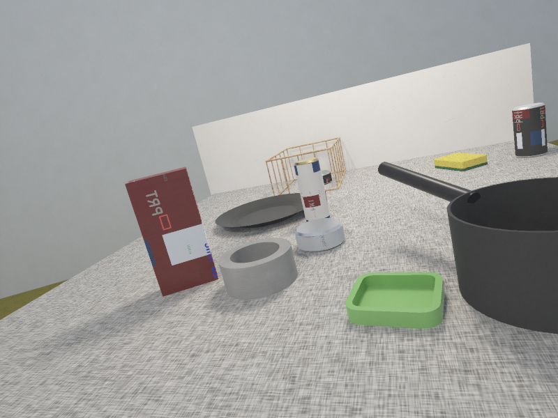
<question>The can at pixel [530, 130] closer than point [319, 403]? Answer yes or no.</question>
<answer>No</answer>
<question>Work out how far the can at pixel [530, 130] is from point [202, 279]. Tell me briefly.</question>
<answer>Straight-line distance, the can at pixel [530, 130] to point [202, 279]: 82.6 cm.</answer>
<question>What's the z-distance of point [326, 172] from the camera? Answer in a sentence.</question>
<answer>The camera sees point [326, 172] at a depth of 113.9 cm.</answer>
